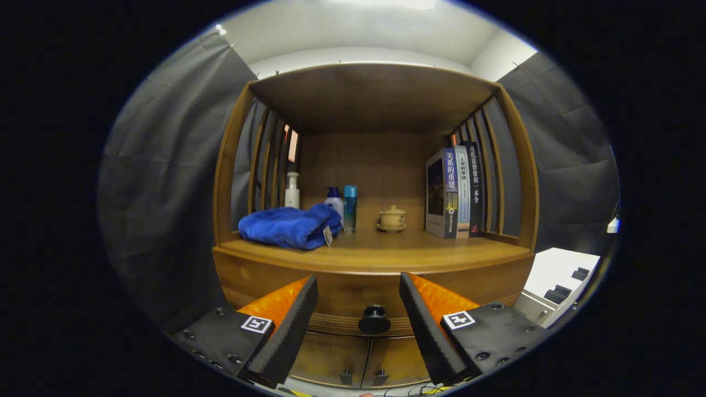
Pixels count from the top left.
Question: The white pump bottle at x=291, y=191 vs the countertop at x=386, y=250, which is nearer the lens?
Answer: the countertop

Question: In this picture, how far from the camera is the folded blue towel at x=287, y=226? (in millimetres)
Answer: 283mm

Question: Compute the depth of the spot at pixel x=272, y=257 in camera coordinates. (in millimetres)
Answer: 243mm

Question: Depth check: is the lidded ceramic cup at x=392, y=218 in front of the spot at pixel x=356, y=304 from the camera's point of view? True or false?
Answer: false

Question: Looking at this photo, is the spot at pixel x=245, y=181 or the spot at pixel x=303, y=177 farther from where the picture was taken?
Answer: the spot at pixel x=245, y=181

